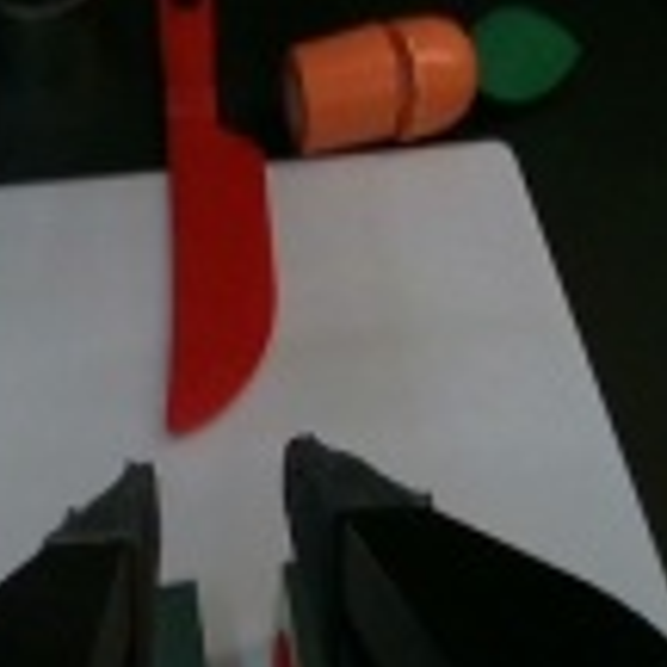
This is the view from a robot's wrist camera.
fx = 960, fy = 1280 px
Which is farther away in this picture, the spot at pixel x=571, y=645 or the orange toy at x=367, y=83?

orange toy at x=367, y=83

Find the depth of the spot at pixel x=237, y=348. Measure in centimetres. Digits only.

33.5

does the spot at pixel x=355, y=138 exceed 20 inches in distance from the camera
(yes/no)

No.

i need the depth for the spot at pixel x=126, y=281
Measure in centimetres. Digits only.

34.6

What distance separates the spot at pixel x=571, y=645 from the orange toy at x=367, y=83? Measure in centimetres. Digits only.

30.6

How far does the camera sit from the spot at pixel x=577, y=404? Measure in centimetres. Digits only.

34.4

